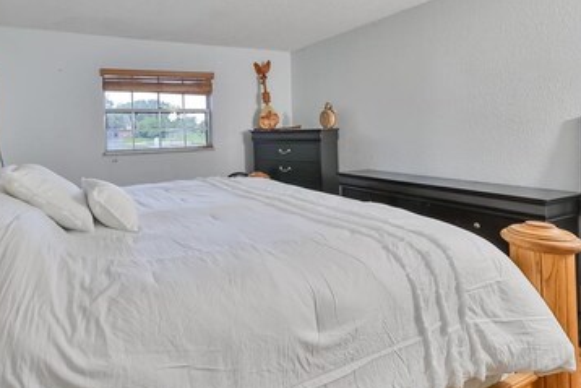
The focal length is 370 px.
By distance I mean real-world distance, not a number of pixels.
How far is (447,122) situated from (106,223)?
2.62 m

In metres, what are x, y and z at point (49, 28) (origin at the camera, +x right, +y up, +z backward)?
(-2.09, 1.42, -2.74)

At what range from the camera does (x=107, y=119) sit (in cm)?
331

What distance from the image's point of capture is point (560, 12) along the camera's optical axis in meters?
2.39

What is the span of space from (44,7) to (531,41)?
3.30 m

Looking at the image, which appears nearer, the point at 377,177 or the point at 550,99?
the point at 550,99

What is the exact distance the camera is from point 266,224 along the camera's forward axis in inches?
57.4

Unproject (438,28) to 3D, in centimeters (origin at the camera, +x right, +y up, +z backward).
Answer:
(110, 129, -295)

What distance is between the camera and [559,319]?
1.49m

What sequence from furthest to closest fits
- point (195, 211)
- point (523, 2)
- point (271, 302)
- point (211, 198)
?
point (523, 2)
point (211, 198)
point (195, 211)
point (271, 302)

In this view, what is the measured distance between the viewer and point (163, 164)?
12.0 feet

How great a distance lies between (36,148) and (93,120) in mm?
544

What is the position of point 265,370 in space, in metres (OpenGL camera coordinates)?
(-0.07, -0.38, -0.91)

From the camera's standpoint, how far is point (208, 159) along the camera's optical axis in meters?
3.97

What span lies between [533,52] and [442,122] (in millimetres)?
726

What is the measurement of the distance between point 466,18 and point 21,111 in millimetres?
3584

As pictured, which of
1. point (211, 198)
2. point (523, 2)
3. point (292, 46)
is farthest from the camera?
point (292, 46)

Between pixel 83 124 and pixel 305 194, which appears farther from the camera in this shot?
pixel 83 124

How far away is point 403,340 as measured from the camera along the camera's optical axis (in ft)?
3.76

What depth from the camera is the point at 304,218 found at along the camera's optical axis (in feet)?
5.20

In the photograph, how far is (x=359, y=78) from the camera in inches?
144

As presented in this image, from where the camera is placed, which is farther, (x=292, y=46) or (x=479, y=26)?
(x=292, y=46)

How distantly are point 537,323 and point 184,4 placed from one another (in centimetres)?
260
